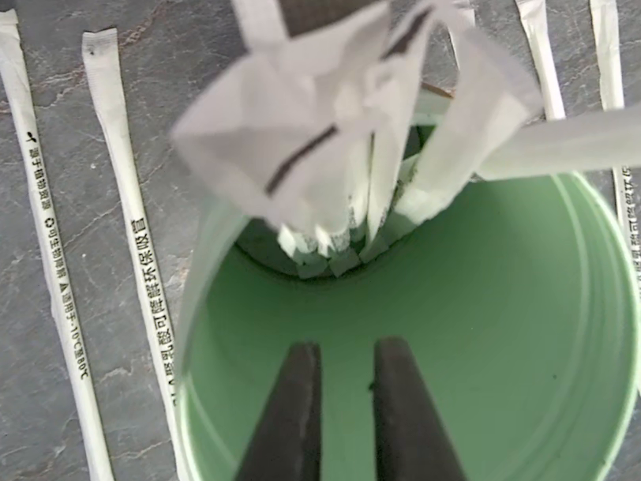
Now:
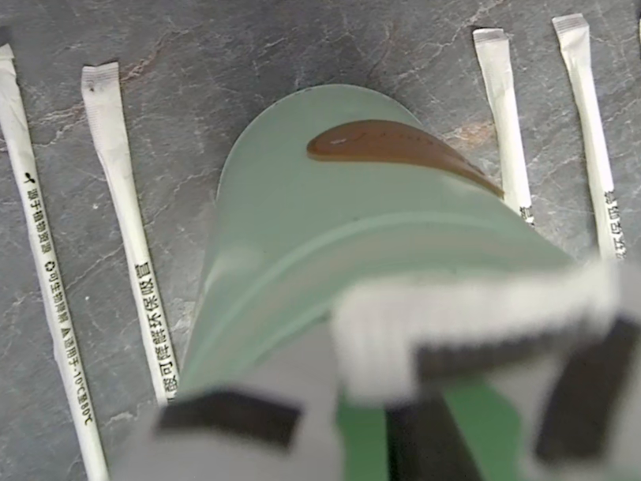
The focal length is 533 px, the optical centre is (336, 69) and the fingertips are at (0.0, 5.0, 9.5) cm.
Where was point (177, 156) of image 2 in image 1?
[171, 118]
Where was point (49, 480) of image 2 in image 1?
[44, 438]
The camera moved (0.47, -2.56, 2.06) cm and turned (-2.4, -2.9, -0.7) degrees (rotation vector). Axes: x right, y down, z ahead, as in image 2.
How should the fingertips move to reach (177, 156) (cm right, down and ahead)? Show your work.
Same point in image 1: (171, 118)
Lens distortion: small
Corrected for the turn = (171, 118) rotated by (2.4, 2.9, 0.7) degrees = (200, 93)
Shift in y = 93 - 156 = -63 px
Pixels from centre = 93 - 69 = 24 px
Depth = (focal length * move down - pixels from centre * move ahead) / shift = (533 * (-2.56) - 24 * 2.06) / (-63) = (-1364.48 - 49.44) / (-63) = -1413.92 / (-63) = 22.4 cm
Right of the camera ~ -6.7 cm
Down from the camera ~ 3.4 cm
Offset = (right, down, depth) - fingertips = (-6.7, 3.4, 22.4) - (0.0, 5.0, 9.5) = (-6.7, -1.6, 12.9) cm
Is that point where the fingertips would close? no
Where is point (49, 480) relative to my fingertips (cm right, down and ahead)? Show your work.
Same point in image 1: (44, 438)
Lens distortion: small
Corrected for the turn = (44, 438) rotated by (2.4, 2.9, 0.7) degrees = (81, 394)
Shift in y = 394 - 480 = -86 px
Pixels from centre = 394 - 69 = 325 px
Depth = (focal length * move down - pixels from centre * move ahead) / shift = (533 * (-2.56) - 325 * 2.06) / (-86) = (-1364.48 - 669.5) / (-86) = -2033.98 / (-86) = 23.7 cm
Right of the camera ~ -12.9 cm
Down from the camera ~ 17.2 cm
Offset = (right, down, depth) - fingertips = (-12.9, 17.2, 23.7) - (0.0, 5.0, 9.5) = (-12.9, 12.2, 14.2) cm
Is that point where the fingertips would close? no
